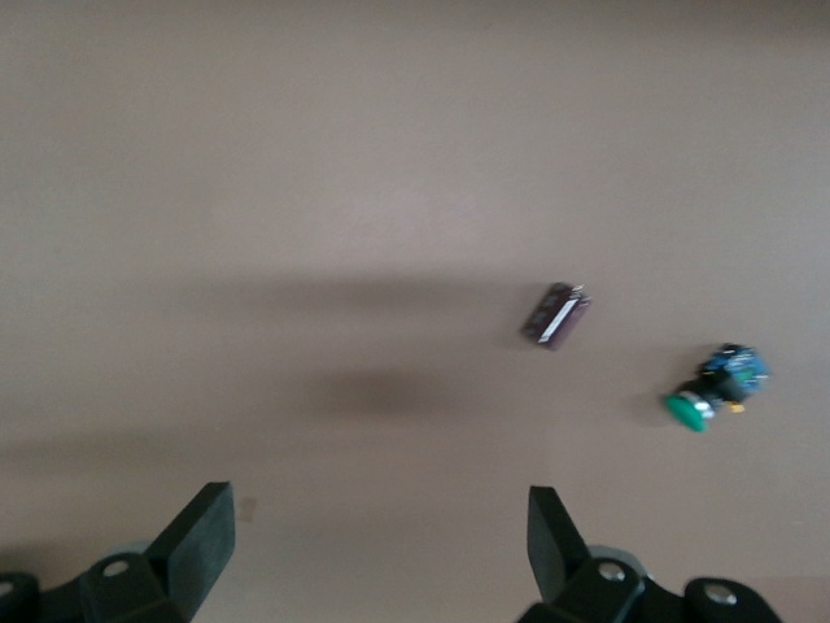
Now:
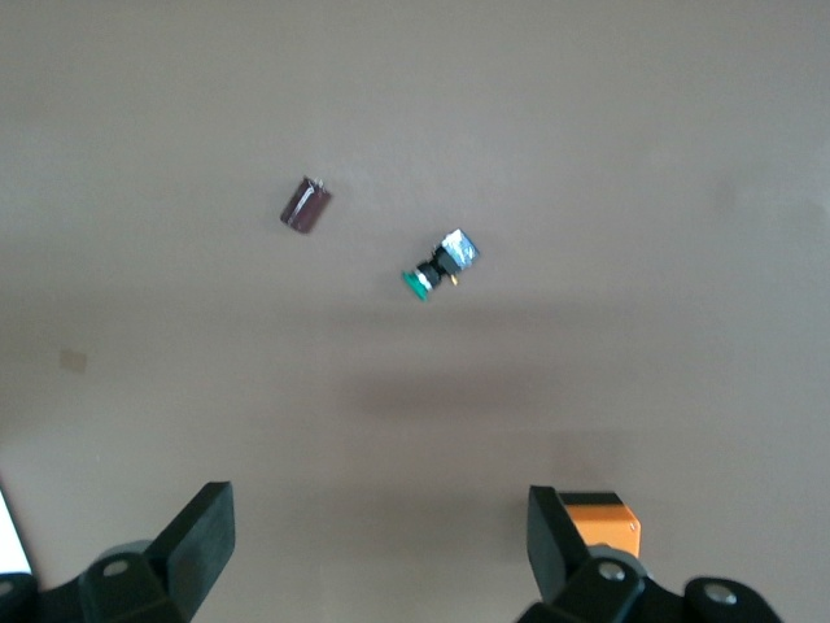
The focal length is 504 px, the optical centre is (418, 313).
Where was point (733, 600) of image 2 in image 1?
on the gripper
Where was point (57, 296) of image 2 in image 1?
[222, 431]
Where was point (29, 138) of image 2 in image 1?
[197, 231]
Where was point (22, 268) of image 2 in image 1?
[178, 396]
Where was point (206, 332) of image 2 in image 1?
[416, 473]
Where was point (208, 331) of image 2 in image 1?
[418, 472]
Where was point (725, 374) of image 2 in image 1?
out of view
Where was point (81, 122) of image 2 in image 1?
[267, 211]
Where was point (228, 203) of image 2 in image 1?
[455, 312]
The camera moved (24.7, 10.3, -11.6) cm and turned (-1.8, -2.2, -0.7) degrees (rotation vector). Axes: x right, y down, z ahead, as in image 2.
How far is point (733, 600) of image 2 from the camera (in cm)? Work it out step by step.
Match in image 1: it moves with the camera, so can't triangulate
Depth by eye ≈ 9.3 cm
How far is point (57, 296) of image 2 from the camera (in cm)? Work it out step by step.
Match in image 1: (222, 431)
Lens distortion: small
Corrected for the turn = (222, 431) rotated by (1.8, 2.2, 0.7) degrees = (244, 411)
Disparity in x = 244 - 57 = 187 px
Pixels from centre = 244 - 418 = -174 px
Depth = (focal length × move right - pixels from centre × move ahead) / disparity = (504 × 24.7 - (-174) × (-11.6)) / 187 = (12448.8 - 2018.4) / 187 = 10430.4 / 187 = 55.8 cm
